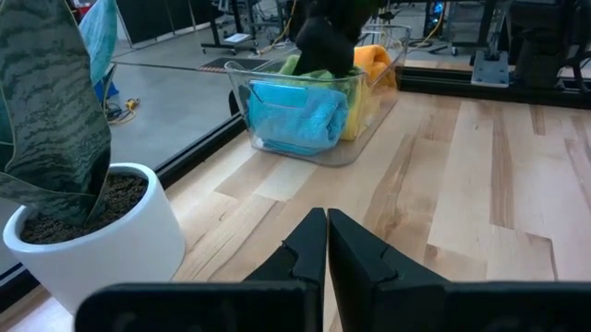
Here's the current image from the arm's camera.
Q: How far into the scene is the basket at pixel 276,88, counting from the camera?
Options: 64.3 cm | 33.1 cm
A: 33.1 cm
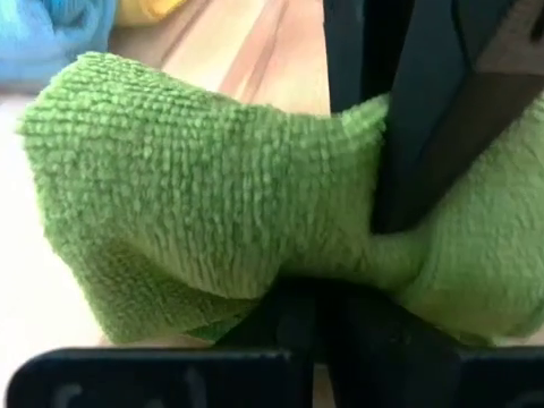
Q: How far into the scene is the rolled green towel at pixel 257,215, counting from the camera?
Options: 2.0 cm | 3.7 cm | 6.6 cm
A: 6.6 cm
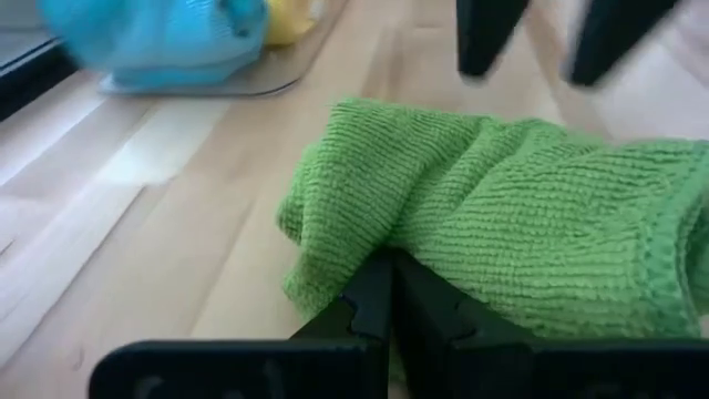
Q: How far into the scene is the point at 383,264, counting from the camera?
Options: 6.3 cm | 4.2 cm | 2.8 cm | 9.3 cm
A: 9.3 cm
